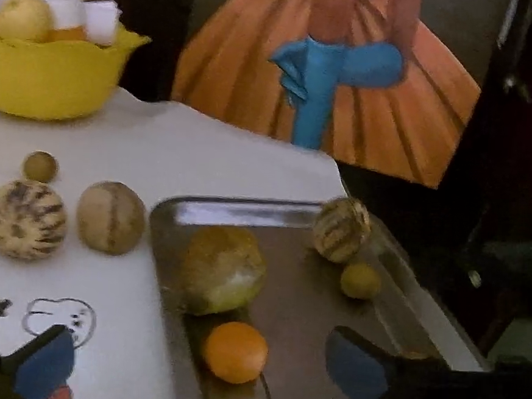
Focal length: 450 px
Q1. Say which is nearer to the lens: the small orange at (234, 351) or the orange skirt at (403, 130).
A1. small orange

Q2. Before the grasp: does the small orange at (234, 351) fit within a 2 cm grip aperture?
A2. No

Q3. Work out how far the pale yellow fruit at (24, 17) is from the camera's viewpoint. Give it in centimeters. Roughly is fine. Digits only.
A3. 36

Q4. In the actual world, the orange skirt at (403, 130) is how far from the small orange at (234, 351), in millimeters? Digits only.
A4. 767

